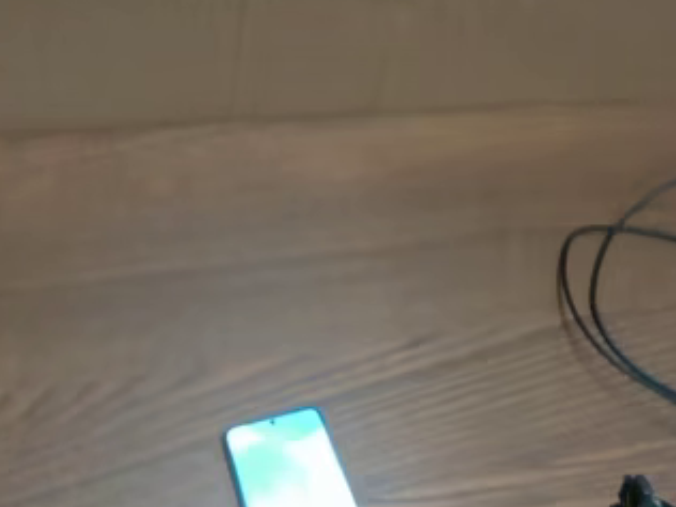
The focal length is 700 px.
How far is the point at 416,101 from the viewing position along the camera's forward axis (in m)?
0.731

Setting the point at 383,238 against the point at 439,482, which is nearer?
the point at 439,482

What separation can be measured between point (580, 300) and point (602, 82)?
278 mm

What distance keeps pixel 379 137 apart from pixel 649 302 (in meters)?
0.297

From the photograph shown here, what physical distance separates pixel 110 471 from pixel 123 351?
0.093 meters

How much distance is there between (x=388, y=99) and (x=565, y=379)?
322 millimetres

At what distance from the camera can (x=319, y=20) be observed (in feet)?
2.024

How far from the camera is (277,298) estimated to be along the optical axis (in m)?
0.578

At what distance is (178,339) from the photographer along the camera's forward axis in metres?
0.539

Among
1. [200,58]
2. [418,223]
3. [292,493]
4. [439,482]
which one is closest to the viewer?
[292,493]

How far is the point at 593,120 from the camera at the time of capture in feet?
2.601

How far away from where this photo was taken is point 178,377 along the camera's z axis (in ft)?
1.706

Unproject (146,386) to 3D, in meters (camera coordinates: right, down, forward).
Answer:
(-0.145, 0.100, 0.511)

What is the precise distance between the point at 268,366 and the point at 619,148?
0.469 meters

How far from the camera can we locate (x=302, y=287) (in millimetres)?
589

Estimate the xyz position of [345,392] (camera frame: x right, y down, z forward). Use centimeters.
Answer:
(0.5, 10.9, 54.2)

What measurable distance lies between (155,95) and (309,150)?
0.506 feet

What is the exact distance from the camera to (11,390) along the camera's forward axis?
0.487 metres

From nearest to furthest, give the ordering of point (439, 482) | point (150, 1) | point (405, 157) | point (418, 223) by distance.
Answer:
point (439, 482) < point (150, 1) < point (418, 223) < point (405, 157)

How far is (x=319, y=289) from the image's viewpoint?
592 millimetres

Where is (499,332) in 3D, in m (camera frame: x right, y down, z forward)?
(0.136, 0.068, 0.605)

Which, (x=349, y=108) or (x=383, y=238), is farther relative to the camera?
(x=349, y=108)

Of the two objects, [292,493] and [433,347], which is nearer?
[292,493]
